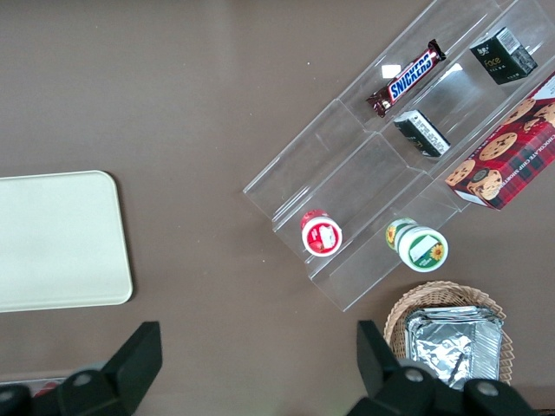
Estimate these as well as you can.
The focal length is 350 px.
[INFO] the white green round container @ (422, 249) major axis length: 0.081 meters
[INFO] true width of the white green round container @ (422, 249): 0.048 meters
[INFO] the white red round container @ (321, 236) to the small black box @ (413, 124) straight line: 0.196 meters
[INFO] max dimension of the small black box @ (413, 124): 0.078 meters
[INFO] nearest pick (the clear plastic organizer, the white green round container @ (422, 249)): the white green round container
